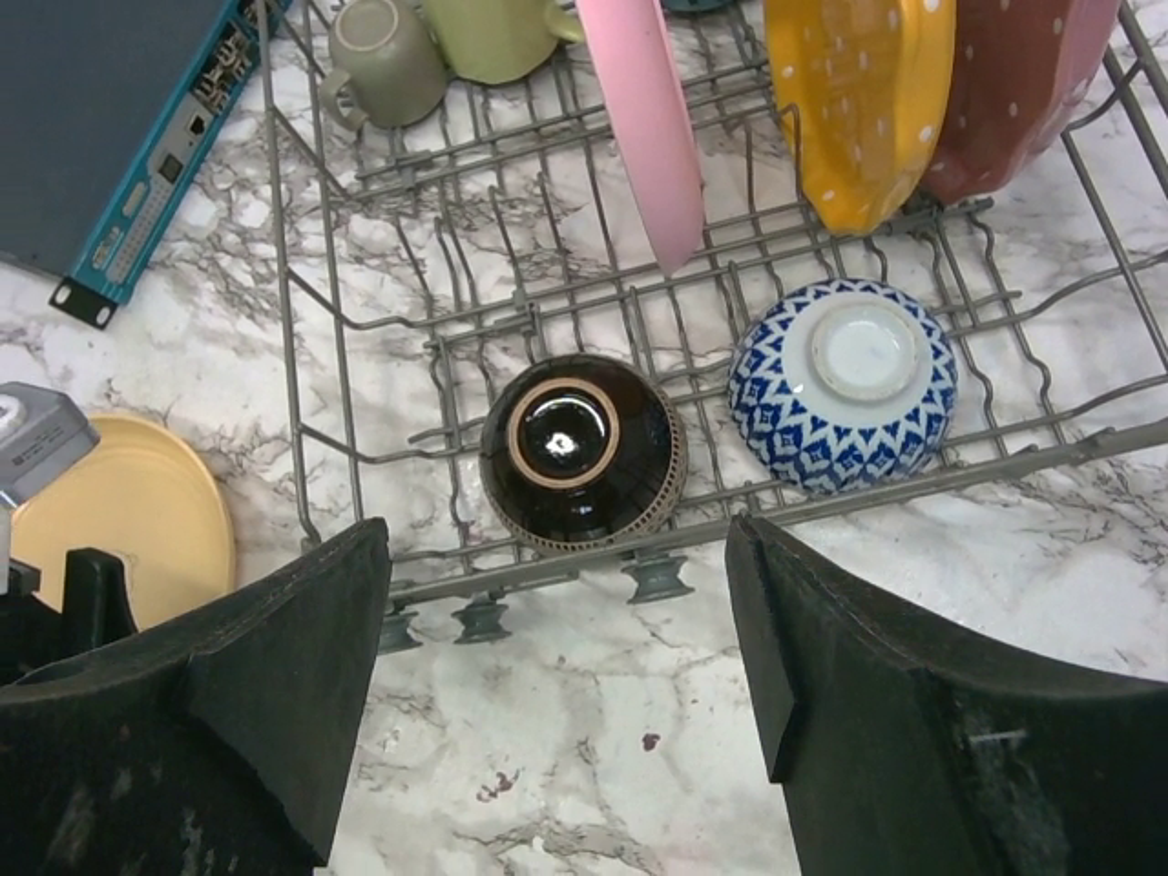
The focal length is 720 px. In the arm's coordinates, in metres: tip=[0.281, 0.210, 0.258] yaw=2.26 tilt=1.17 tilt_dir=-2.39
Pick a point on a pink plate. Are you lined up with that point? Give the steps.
Pink plate: at (630, 50)
Spot straight below the gripper: (638, 600)
Gap right in the image ≈ 0.014 m
Gap up in the image ≈ 0.188 m
Image right, in the arm's axes = (cos(yaw), sin(yaw)) = (cos(2.26), sin(2.26)) = (-0.636, 0.772)
Image up, in the arm's axes = (-sin(yaw), cos(yaw)) = (-0.772, -0.636)
Move = gap right * image right + gap up * image up = 0.014 * (-0.636, 0.772) + 0.188 * (-0.772, -0.636) = (-0.154, -0.109) m
New position = tip + move = (0.281, 0.210) + (-0.154, -0.109) = (0.127, 0.101) m
Length of the move = sqrt((-0.154)^2 + (-0.109)^2) = 0.189 m
Lined up (within 0.02 m)? 0.189 >= 0.02, so no
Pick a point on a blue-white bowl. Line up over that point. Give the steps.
Blue-white bowl: at (845, 373)
Spot straight below the gripper: (638, 600)
Gap right in the image ≈ 0.098 m
Gap up in the image ≈ 0.100 m
Image right, in the arm's axes = (cos(yaw), sin(yaw)) = (cos(2.26), sin(2.26)) = (-0.636, 0.772)
Image up, in the arm's axes = (-sin(yaw), cos(yaw)) = (-0.772, -0.636)
Move = gap right * image right + gap up * image up = 0.098 * (-0.636, 0.772) + 0.100 * (-0.772, -0.636) = (-0.140, 0.012) m
New position = tip + move = (0.281, 0.210) + (-0.140, 0.012) = (0.141, 0.222) m
Length of the move = sqrt((-0.140)^2 + 0.012^2) = 0.141 m
Already lined up (within 0.02 m)? 0.141 >= 0.02, so no
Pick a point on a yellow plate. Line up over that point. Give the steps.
Yellow plate: at (862, 64)
Spot straight below the gripper: (638, 600)
Gap right in the image ≈ 0.114 m
Gap up in the image ≈ 0.236 m
Image right, in the arm's axes = (cos(yaw), sin(yaw)) = (cos(2.26), sin(2.26)) = (-0.636, 0.772)
Image up, in the arm's axes = (-sin(yaw), cos(yaw)) = (-0.772, -0.636)
Move = gap right * image right + gap up * image up = 0.114 * (-0.636, 0.772) + 0.236 * (-0.772, -0.636) = (-0.255, -0.062) m
New position = tip + move = (0.281, 0.210) + (-0.255, -0.062) = (0.026, 0.148) m
Length of the move = sqrt((-0.255)^2 + (-0.062)^2) = 0.262 m
Already lined up (within 0.02 m)? 0.262 >= 0.02, so no
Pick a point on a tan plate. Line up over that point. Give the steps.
Tan plate: at (139, 500)
Spot straight below the gripper: (638, 600)
Gap right in the image ≈ -0.316 m
Gap up in the image ≈ 0.074 m
Image right, in the arm's axes = (cos(yaw), sin(yaw)) = (cos(2.26), sin(2.26)) = (-0.636, 0.772)
Image up, in the arm's axes = (-sin(yaw), cos(yaw)) = (-0.772, -0.636)
Move = gap right * image right + gap up * image up = -0.316 * (-0.636, 0.772) + 0.074 * (-0.772, -0.636) = (0.144, -0.291) m
New position = tip + move = (0.281, 0.210) + (0.144, -0.291) = (0.425, -0.081) m
Length of the move = sqrt(0.144^2 + (-0.291)^2) = 0.325 m
Already lined up (within 0.02 m)? 0.325 >= 0.02, so no
